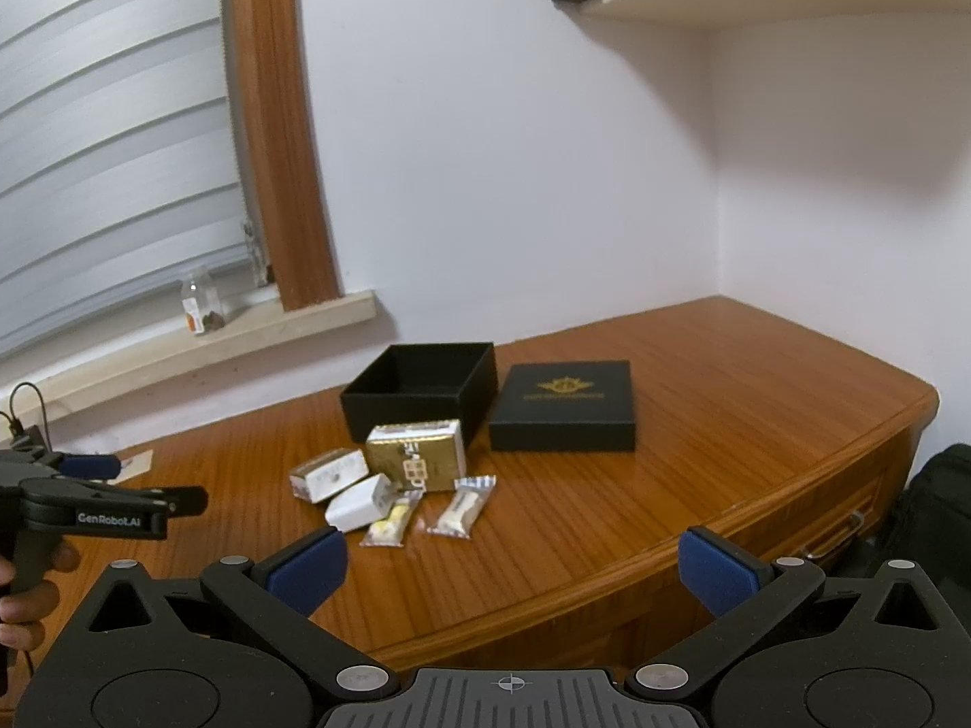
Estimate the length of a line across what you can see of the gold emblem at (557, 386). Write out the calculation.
True span ≈ 5.4 cm
Opposite edges: (537, 386), (593, 386)
Span in the image = 593 - 537 = 56 px
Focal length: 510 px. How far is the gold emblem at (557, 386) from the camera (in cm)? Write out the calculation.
Distance from the camera = focal length * true span / span in the image = 510 * 5.4 / 56 = 49.2 cm
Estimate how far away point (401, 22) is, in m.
0.477
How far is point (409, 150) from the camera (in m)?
0.552
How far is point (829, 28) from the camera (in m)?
0.416
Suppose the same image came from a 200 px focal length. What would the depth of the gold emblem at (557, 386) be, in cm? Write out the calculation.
Distance from the camera = focal length * true span / span in the image = 200 * 5.4 / 56 = 19.3 cm
